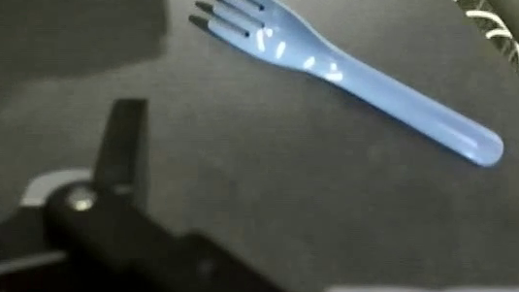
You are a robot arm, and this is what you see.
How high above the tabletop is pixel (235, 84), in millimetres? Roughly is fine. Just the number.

0

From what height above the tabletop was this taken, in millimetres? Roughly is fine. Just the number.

299

